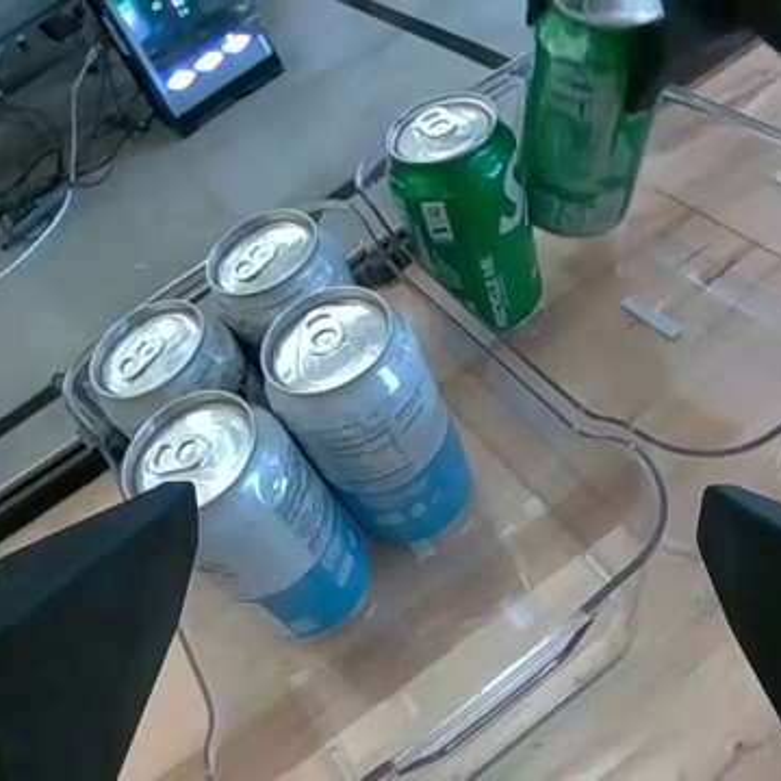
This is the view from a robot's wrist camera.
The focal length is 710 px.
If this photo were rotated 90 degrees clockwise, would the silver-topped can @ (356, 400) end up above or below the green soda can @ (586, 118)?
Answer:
Above
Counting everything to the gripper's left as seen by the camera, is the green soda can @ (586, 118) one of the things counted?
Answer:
No
